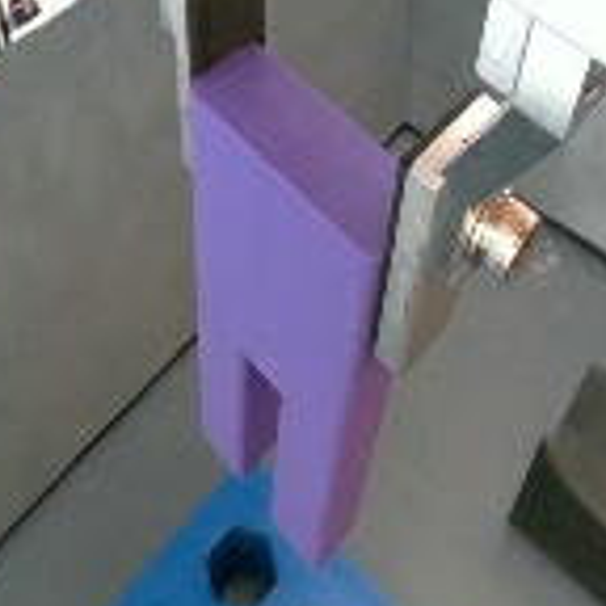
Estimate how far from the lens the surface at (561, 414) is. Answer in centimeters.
Around 50.8cm
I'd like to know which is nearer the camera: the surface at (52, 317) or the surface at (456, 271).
The surface at (456, 271)
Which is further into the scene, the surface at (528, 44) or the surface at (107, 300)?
The surface at (107, 300)
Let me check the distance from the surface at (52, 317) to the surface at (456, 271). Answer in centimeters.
Around 40.2cm
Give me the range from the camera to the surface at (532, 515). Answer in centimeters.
Around 43.9cm
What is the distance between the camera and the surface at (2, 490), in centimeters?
Around 43.5cm
